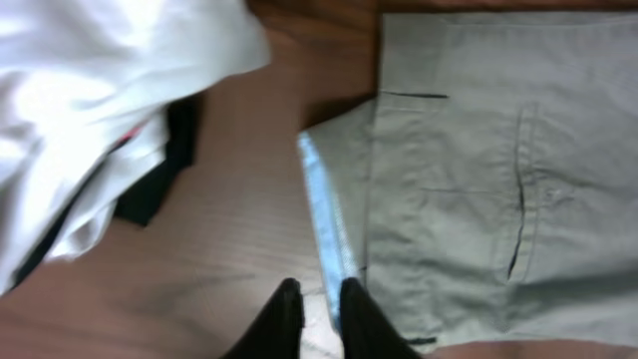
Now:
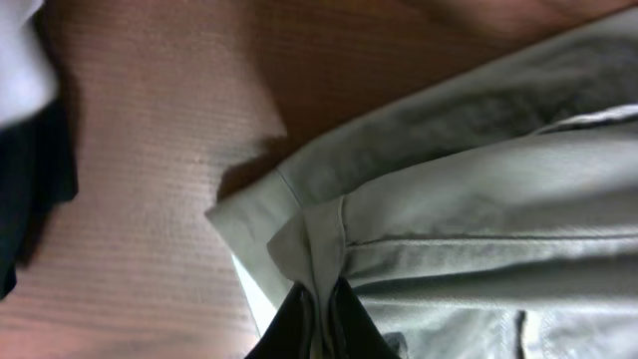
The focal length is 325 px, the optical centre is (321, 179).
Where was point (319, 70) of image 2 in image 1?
[346, 87]
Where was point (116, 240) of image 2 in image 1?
[212, 196]
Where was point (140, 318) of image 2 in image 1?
[219, 256]
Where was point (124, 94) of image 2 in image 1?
[230, 101]
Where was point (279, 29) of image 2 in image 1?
[322, 64]
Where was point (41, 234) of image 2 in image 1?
[167, 190]
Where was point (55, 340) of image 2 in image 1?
[162, 270]
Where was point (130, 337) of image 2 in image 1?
[211, 271]
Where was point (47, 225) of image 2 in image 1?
[172, 184]
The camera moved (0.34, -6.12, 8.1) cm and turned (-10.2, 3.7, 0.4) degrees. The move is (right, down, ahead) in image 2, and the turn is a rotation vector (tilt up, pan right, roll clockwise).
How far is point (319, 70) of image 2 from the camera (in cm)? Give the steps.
Match in image 1: (346, 87)
Lens distortion: small
With the camera's turn undone = (346, 87) rotated by (10.2, -3.7, -0.4) degrees = (325, 21)
Parallax in y = 21 − 70 = -49 px
Pixels from centre = 21 − 179 = -158 px
Depth = (focal length × move down − pixels from centre × move ahead) / parallax = (325 × (-6.12) − (-158) × 8.1) / (-49) = (-1989 − (-1279.8)) / (-49) = -709.2 / (-49) = 14.5 cm
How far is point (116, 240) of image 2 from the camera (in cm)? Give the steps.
Match in image 1: (212, 196)
Lens distortion: small
With the camera's turn undone = (212, 196) rotated by (10.2, -3.7, -0.4) degrees = (187, 138)
Parallax in y = 138 − 240 = -102 px
Pixels from centre = 138 − 179 = -41 px
Depth = (focal length × move down − pixels from centre × move ahead) / parallax = (325 × (-6.12) − (-41) × 8.1) / (-102) = (-1989 − (-332.1)) / (-102) = -1656.9 / (-102) = 16.2 cm
